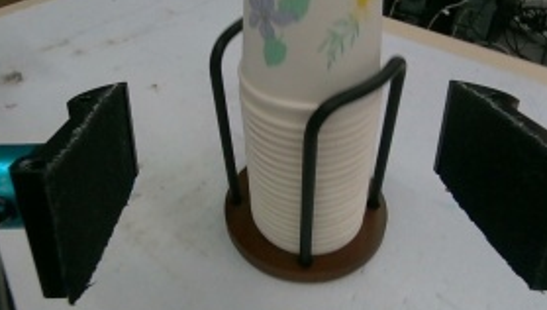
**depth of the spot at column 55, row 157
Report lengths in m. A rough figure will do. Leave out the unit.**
0.07

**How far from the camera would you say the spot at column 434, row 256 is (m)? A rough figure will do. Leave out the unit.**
0.27

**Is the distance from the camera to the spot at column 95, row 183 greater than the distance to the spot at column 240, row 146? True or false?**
false

